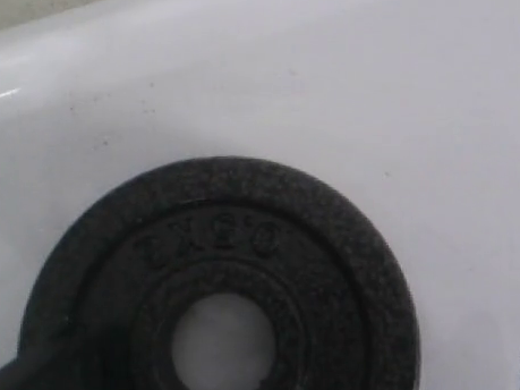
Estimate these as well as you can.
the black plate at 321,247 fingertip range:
2.6 centimetres.
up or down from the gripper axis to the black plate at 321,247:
Up.
